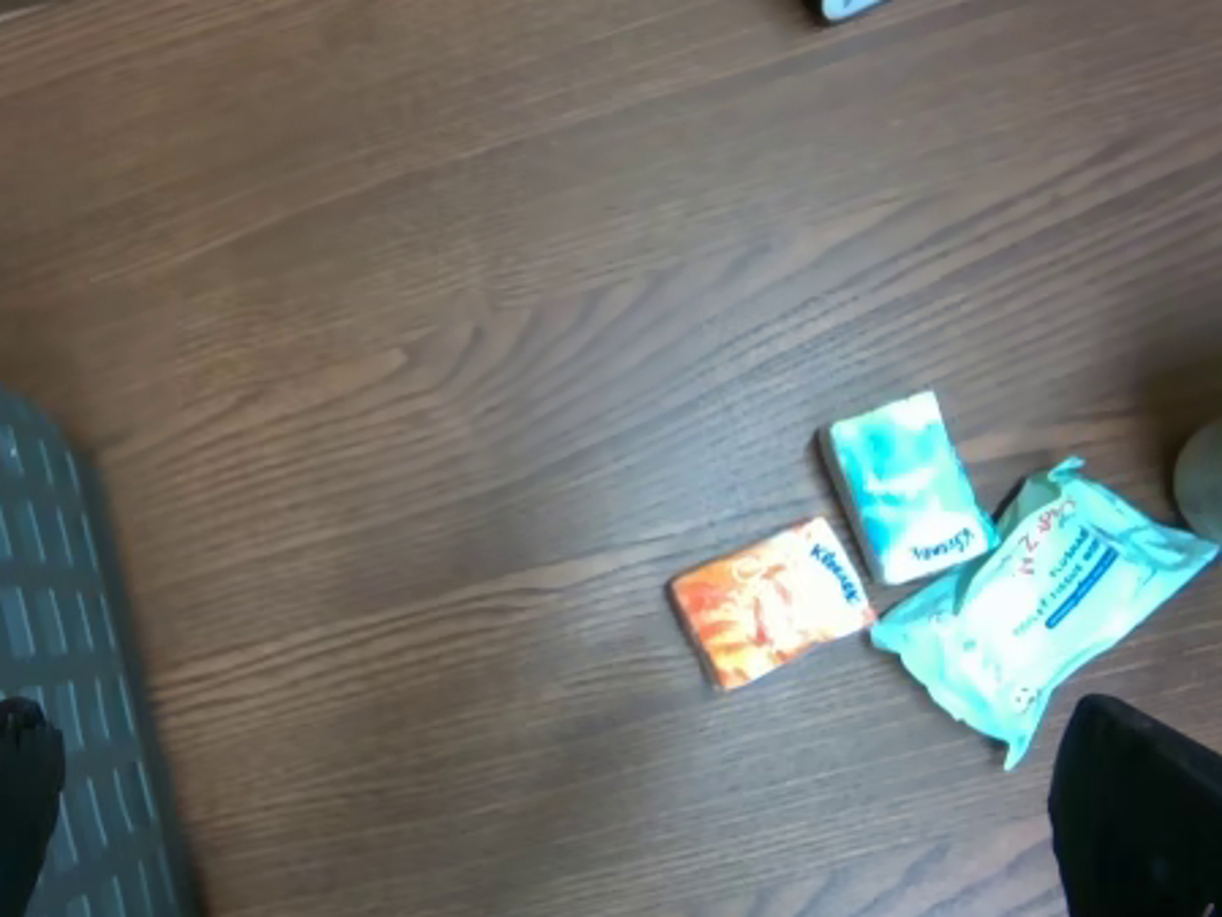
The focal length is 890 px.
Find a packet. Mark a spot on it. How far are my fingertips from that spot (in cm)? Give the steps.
Where the fingertips would meet: pixel (519, 750), depth ≈ 9.5 cm
Packet: pixel (1024, 613), depth ≈ 36.7 cm
Ahead = object depth - fingertip depth = 36.7 - 9.5 = 27.2 cm
Right of the fingertips ≈ 20.8 cm
Down from the fingertips ≈ 4.0 cm
Distance = sqrt(ahead^2 + right^2 + down^2) = sqrt(27.2^2 + 20.8^2 + 4.0^2) = 34.5 cm
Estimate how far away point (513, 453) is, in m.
0.43
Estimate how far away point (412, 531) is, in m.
0.43
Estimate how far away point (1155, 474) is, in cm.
39.8
